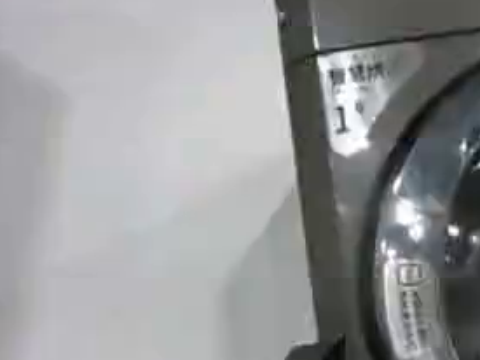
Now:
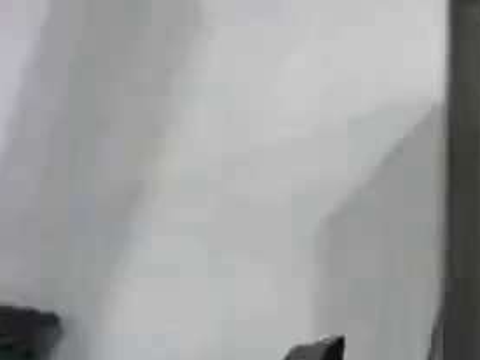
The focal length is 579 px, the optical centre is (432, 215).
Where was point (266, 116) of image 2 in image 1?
[143, 194]
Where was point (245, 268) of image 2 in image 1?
[145, 351]
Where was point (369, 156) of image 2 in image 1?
[255, 216]
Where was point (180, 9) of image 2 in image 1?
[35, 100]
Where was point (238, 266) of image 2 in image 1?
[137, 351]
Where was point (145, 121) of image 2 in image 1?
[13, 220]
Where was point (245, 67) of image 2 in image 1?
[114, 148]
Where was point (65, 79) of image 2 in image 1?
out of view
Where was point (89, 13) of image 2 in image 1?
out of view
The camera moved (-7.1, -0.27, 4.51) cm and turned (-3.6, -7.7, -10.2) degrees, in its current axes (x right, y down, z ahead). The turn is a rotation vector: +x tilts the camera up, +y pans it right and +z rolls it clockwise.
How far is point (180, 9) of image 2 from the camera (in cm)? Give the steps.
Same point in image 1: (35, 100)
Lens distortion: too large to triangulate
Depth by eye: about 149.1 cm
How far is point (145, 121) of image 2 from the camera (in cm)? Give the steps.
Same point in image 1: (13, 220)
Lens distortion: too large to triangulate
Depth by eye: about 146.0 cm
